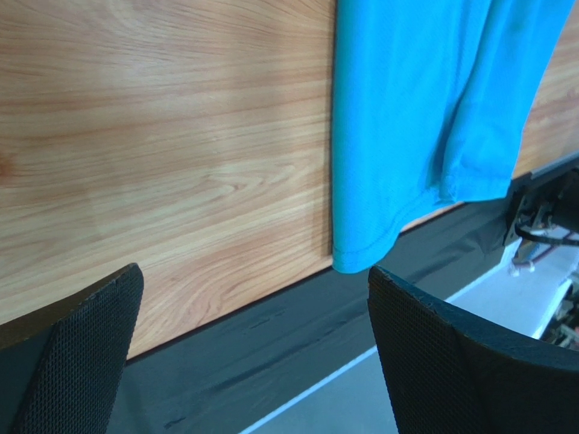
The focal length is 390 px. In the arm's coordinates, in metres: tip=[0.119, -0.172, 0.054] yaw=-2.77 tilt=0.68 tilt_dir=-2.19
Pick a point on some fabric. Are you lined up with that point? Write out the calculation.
Fabric: at (441, 61)
Spot straight below the gripper: (196, 217)
Gap right in the picture: about 0.162 m
Gap up in the picture: about 0.058 m
Picture right, in the arm's axes = (cos(yaw), sin(yaw)) = (cos(-2.77), sin(-2.77)) = (-0.932, -0.363)
Picture up, in the arm's axes = (-sin(yaw), cos(yaw)) = (0.363, -0.932)
Move = gap right * picture right + gap up * picture up = 0.162 * (-0.932, -0.363) + 0.058 * (0.363, -0.932) = (-0.130, -0.113) m
New position = tip + move = (0.119, -0.172) + (-0.130, -0.113) = (-0.011, -0.285) m
Length of the move = sqrt((-0.130)^2 + (-0.113)^2) = 0.172 m
Lined up (within 0.02 m)? 0.172 >= 0.02, so no
